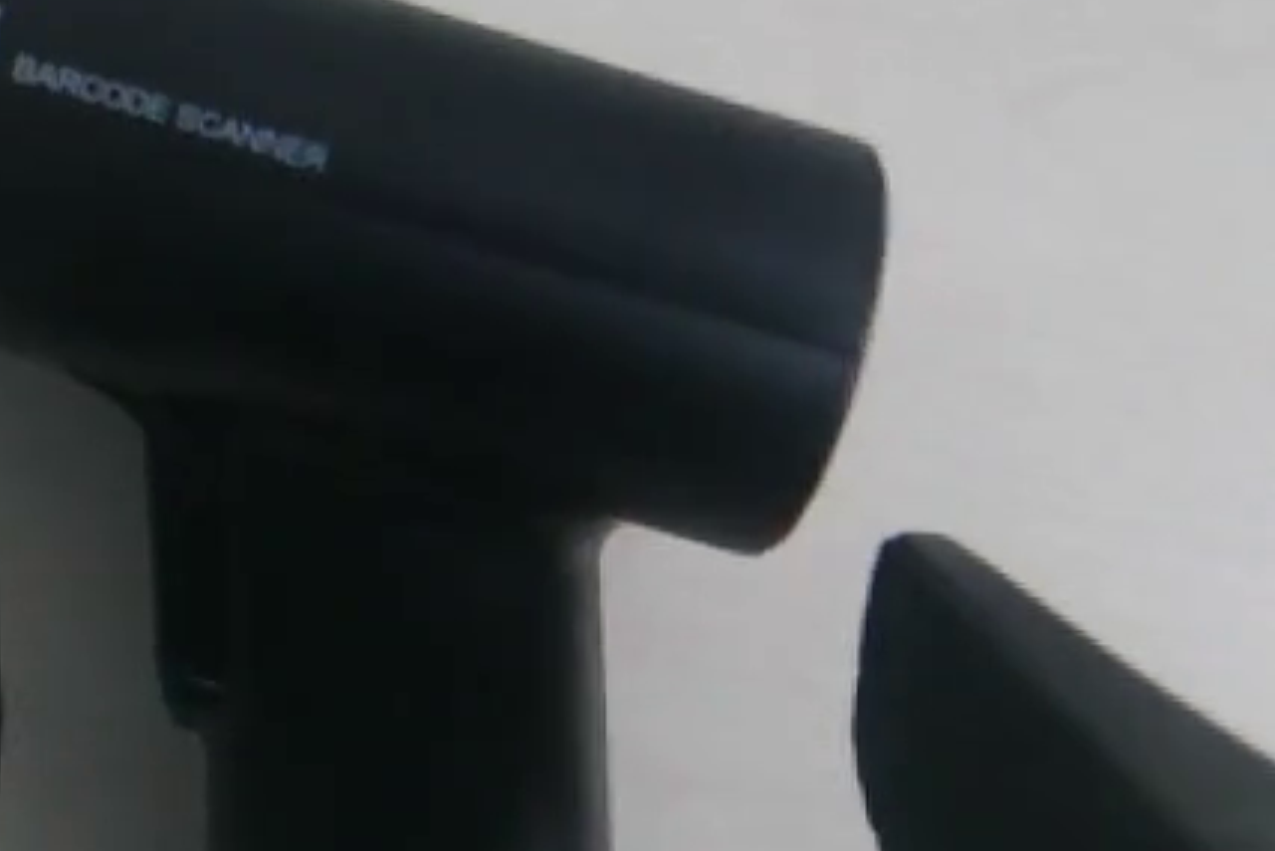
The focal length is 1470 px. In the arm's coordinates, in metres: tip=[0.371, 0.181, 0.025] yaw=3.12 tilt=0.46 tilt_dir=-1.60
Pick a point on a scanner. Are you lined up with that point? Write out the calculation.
Scanner: pixel (279, 240)
Going straight down, the gripper lands at: (443, 635)
Offset right in the picture ≈ -0.014 m
Offset up in the picture ≈ 0.032 m
Picture right, in the arm's axes = (cos(yaw), sin(yaw)) = (cos(3.12), sin(3.12)) = (-1.000, 0.022)
Picture up, in the arm's axes = (-sin(yaw), cos(yaw)) = (-0.022, -1.000)
Move = offset right × picture right + offset up × picture up = -0.014 × (-1.000, 0.022) + 0.032 × (-0.022, -1.000) = (0.013, -0.032) m
Target = tip + move = (0.371, 0.181) + (0.013, -0.032) = (0.384, 0.149) m
Length of the move = √(0.013² + (-0.032)²) = 0.035 m
Lined up (within 0.02 m)? 0.035 ≥ 0.02, so no
